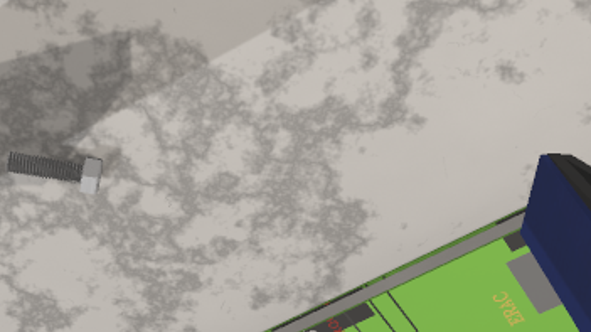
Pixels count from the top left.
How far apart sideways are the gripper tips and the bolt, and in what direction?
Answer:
5.4 cm left
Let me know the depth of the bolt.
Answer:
27.9 cm
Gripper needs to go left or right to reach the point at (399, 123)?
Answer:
Right
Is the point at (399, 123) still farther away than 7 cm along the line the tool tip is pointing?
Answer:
Yes
